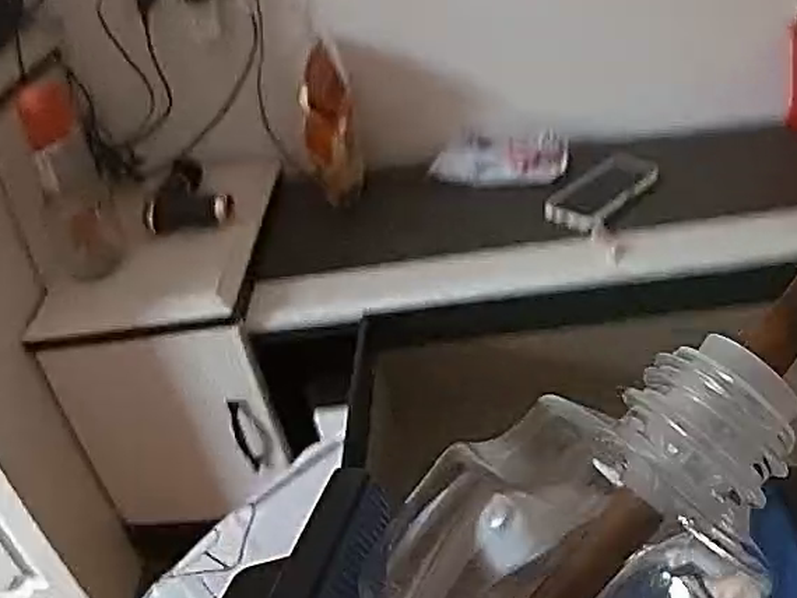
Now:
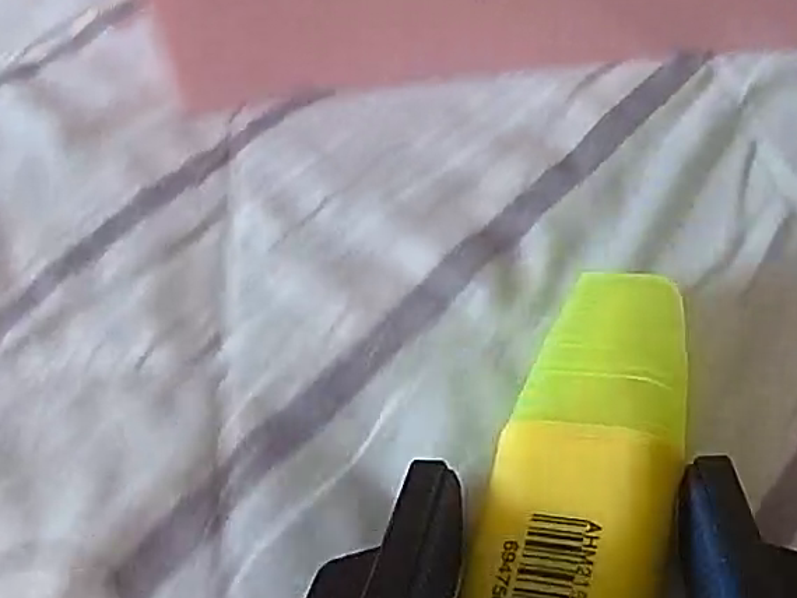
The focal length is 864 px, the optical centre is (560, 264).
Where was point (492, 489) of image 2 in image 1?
out of view
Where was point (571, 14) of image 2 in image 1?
out of view
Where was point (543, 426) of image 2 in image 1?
out of view
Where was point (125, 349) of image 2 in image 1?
out of view
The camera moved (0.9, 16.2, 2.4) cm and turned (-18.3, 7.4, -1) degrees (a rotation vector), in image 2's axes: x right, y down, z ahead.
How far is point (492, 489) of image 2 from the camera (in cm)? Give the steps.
Match in image 1: out of view, so can't triangulate
Depth by eye ≈ 10.7 cm
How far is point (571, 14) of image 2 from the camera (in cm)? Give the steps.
Match in image 1: out of view, so can't triangulate
Depth by eye ≈ 17.5 cm
